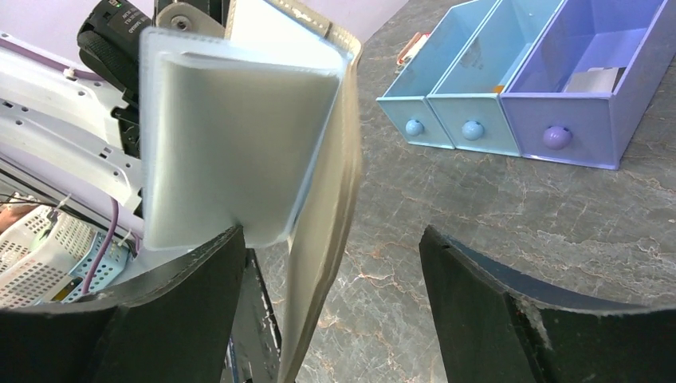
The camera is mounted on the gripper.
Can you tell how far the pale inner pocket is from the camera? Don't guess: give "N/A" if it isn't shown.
approximately 12.2cm
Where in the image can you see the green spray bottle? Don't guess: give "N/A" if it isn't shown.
N/A
